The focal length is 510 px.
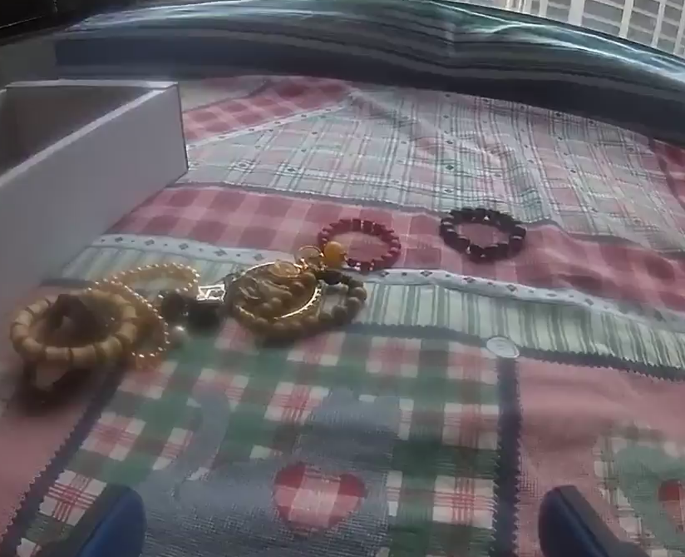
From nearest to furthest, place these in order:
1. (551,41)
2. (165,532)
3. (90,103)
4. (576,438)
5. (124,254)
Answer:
(165,532) → (576,438) → (124,254) → (90,103) → (551,41)

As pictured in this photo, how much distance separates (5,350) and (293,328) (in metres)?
0.217

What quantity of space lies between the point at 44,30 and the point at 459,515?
1.102m

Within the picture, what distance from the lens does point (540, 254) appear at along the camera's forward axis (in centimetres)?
40.9

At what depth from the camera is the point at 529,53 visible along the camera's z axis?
2.189 ft

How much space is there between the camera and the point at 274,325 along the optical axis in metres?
0.332

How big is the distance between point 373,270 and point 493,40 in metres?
0.483

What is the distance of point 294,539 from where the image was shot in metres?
0.220

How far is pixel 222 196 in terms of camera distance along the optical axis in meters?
0.477

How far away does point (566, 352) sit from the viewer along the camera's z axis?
0.328 m

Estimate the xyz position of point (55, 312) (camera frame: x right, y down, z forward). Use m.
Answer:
(-0.197, 0.019, 0.312)

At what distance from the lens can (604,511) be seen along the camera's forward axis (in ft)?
0.758

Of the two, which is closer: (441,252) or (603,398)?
(603,398)

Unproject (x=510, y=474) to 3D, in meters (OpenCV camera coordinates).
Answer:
(0.092, 0.104, 0.252)

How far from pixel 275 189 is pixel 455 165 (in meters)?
0.198

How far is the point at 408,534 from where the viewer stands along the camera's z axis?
22.6 centimetres

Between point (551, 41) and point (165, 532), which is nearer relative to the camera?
point (165, 532)

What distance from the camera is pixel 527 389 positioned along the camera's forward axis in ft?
0.981

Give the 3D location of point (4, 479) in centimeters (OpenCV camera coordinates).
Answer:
(-19.6, 11.0, 23.0)

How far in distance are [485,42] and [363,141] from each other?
0.912 feet

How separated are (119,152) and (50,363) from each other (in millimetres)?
220

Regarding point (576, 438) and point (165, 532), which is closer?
point (165, 532)

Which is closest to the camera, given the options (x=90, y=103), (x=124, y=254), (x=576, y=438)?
(x=576, y=438)
